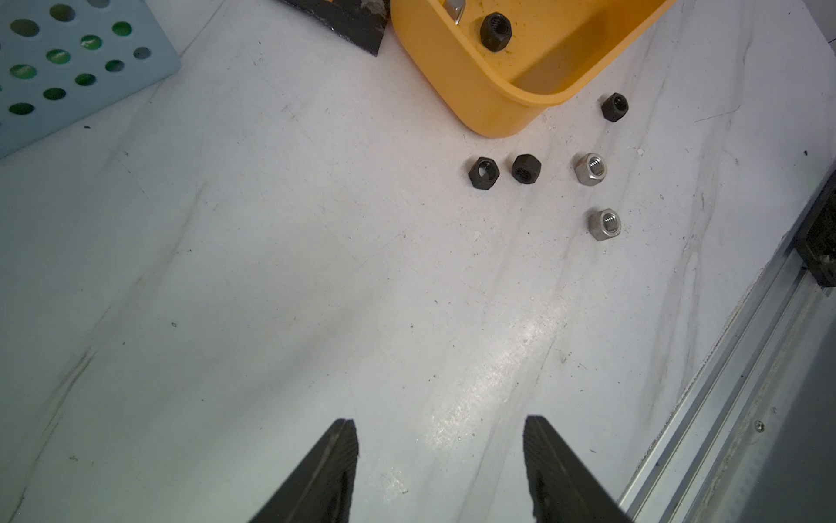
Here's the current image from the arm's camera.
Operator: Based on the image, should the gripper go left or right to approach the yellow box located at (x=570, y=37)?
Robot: right
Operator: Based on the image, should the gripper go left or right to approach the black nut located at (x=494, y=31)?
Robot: right
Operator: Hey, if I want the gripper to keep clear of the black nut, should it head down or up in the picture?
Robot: down
